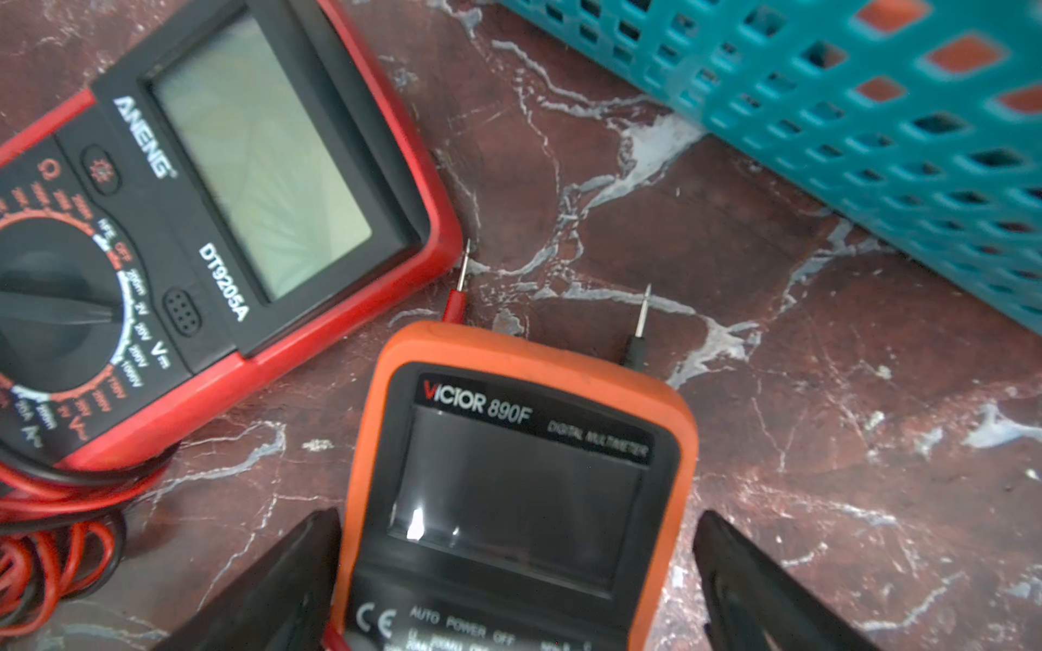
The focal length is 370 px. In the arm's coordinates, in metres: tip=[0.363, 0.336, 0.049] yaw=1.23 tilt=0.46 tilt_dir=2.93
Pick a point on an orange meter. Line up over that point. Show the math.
Orange meter: at (526, 453)
Going straight down, the gripper lands at: (514, 529)
Error right in the image ≈ 0.003 m
Error up in the image ≈ 0.022 m
Image right, in the arm's axes = (cos(yaw), sin(yaw)) = (cos(1.23), sin(1.23)) = (0.334, 0.942)
Image up, in the arm's axes = (-sin(yaw), cos(yaw)) = (-0.942, 0.334)
Move = error right · image right + error up · image up = 0.003 · (0.334, 0.942) + 0.022 · (-0.942, 0.334) = (-0.020, 0.010) m
New position = tip + move = (0.363, 0.336) + (-0.020, 0.010) = (0.343, 0.346) m
Length of the move = √((-0.020)² + 0.010²) = 0.022 m
Lined up to begin with (within 0.02 m)? 0.022 ≥ 0.02, so no
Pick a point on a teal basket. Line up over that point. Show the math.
Teal basket: at (881, 100)
Going straight down, the gripper lands at: (514, 529)
Error right in the image ≈ 0.062 m
Error up in the image ≈ 0.086 m
Image right, in the arm's axes = (cos(yaw), sin(yaw)) = (cos(1.23), sin(1.23)) = (0.334, 0.942)
Image up, in the arm's axes = (-sin(yaw), cos(yaw)) = (-0.942, 0.334)
Move = error right · image right + error up · image up = 0.062 · (0.334, 0.942) + 0.086 · (-0.942, 0.334) = (-0.060, 0.087) m
New position = tip + move = (0.363, 0.336) + (-0.060, 0.087) = (0.303, 0.423) m
Length of the move = √((-0.060)² + 0.087²) = 0.106 m
Lined up to begin with (within 0.02 m)? 0.106 ≥ 0.02, so no
